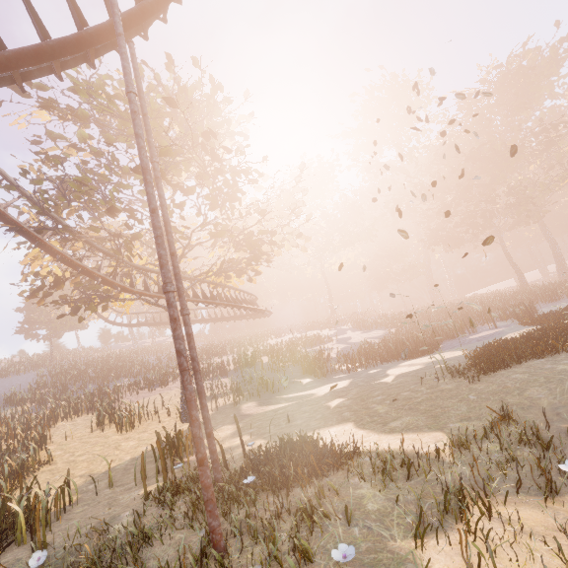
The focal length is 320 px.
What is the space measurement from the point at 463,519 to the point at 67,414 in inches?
941

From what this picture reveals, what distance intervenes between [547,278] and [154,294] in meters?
75.1

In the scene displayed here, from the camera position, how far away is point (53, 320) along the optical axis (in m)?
47.5

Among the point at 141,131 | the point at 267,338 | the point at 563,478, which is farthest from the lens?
the point at 267,338

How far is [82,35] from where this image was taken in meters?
7.10

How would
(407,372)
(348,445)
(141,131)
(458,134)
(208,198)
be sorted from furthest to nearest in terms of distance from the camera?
(458,134) → (208,198) → (407,372) → (348,445) → (141,131)

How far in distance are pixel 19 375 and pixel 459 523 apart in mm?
54413

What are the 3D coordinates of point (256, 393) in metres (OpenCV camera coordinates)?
(-1.59, 6.44, 18.82)

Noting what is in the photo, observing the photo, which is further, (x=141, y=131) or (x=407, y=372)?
(x=407, y=372)

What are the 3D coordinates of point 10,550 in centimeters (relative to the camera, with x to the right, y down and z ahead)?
(-586, 571, 704)

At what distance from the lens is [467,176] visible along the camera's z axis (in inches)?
1633

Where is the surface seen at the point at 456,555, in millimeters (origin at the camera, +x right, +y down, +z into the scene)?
(1895, 2981, 3531)

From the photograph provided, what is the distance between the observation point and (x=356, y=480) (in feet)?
17.8

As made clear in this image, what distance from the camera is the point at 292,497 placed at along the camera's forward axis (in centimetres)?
534

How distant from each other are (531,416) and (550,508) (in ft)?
10.0

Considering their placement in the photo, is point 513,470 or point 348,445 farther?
point 348,445

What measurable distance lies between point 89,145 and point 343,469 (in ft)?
63.5

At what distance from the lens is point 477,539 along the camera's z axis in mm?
3702

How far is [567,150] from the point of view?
42192mm

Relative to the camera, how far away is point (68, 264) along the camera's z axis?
1479 cm

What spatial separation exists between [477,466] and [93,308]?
66.7 ft

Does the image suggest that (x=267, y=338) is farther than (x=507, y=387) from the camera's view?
Yes

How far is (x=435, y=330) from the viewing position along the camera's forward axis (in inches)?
946
